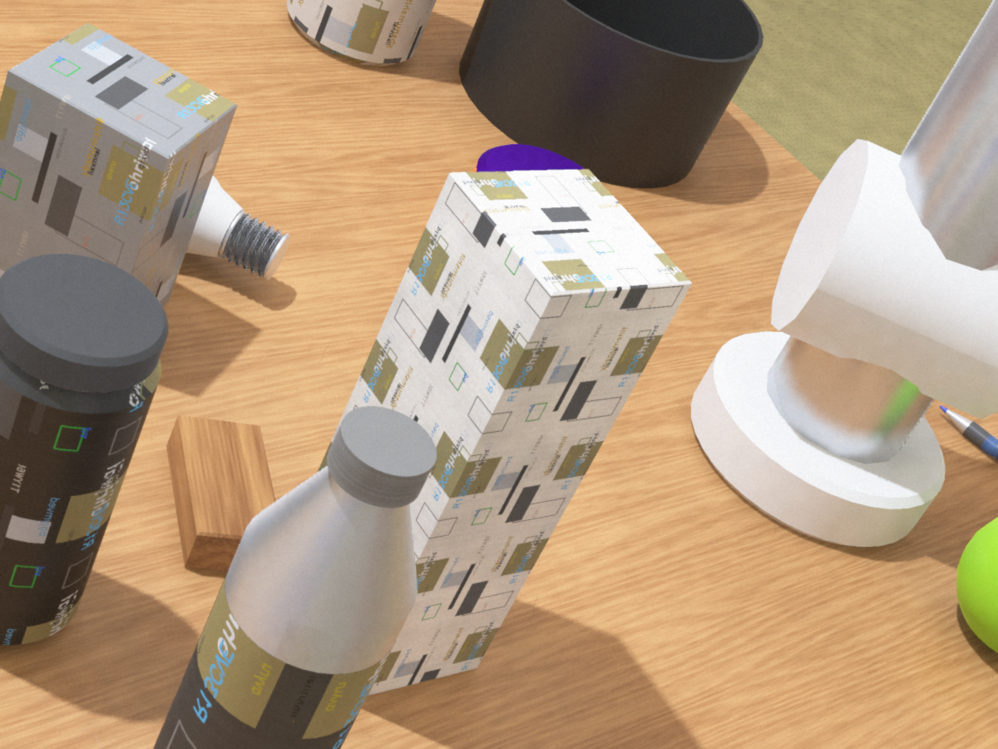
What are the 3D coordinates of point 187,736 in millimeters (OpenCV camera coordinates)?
(-101, 117, 578)

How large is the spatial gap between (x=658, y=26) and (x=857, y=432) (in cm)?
41.4

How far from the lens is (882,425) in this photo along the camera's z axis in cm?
87.7

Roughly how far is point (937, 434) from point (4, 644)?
0.572m

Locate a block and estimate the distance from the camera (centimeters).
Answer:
(216, 486), 72.0 centimeters

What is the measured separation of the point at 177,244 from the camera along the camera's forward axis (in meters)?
0.797

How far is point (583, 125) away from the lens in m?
1.067

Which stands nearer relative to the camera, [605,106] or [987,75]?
[987,75]

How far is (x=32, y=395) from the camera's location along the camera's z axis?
56.9cm

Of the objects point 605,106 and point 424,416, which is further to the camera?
point 605,106

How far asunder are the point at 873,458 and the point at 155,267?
36.6 centimetres

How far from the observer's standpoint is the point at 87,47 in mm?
759

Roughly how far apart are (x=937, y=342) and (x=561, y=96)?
0.322 meters

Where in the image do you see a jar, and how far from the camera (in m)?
(66, 425), 0.575 m

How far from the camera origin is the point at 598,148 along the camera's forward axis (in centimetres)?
107.5

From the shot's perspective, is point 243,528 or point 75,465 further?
point 243,528

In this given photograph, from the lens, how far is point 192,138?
737 millimetres

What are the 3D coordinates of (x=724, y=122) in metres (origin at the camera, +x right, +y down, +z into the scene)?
(0.155, -0.173, 1.227)

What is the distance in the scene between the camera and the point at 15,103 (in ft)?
2.396
